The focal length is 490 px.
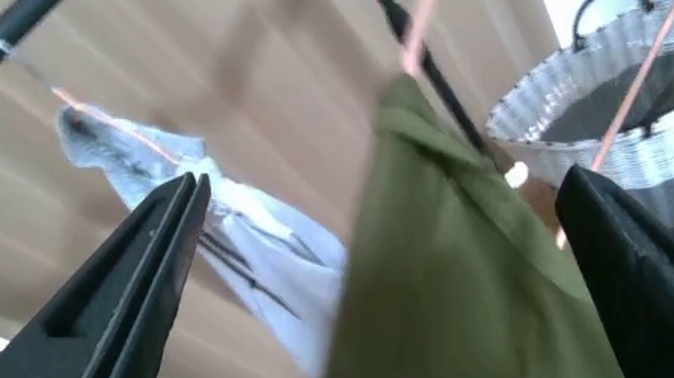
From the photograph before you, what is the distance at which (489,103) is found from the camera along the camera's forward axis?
1.16 m

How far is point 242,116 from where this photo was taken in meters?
0.73

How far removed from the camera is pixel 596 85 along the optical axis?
93.2cm

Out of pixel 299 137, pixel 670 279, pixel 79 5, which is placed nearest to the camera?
pixel 670 279

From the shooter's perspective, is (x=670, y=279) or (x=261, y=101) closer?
(x=670, y=279)

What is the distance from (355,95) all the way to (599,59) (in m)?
0.47

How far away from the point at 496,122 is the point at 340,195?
307mm

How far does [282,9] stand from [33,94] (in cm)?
36.7

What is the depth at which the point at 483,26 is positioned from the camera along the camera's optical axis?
1.10 m

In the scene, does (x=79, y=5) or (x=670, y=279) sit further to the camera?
(x=79, y=5)

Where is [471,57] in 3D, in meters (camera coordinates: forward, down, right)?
(1.087, -0.292, 0.297)

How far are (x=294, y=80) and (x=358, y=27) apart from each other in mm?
167

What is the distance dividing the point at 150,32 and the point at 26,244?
29.9cm

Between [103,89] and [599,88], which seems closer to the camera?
[103,89]

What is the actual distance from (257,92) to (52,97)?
0.902ft

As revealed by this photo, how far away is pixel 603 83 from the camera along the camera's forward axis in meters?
0.94

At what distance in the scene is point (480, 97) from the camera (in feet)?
3.70

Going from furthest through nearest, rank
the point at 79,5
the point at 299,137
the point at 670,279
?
the point at 299,137 → the point at 79,5 → the point at 670,279

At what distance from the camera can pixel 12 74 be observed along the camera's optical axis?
534mm

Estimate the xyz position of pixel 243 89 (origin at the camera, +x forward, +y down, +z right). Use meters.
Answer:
(0.726, -0.147, -0.138)

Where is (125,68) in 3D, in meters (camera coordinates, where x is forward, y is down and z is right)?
(0.612, -0.150, -0.262)

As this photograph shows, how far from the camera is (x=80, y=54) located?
0.58m

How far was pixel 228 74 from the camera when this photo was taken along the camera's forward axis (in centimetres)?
70.7
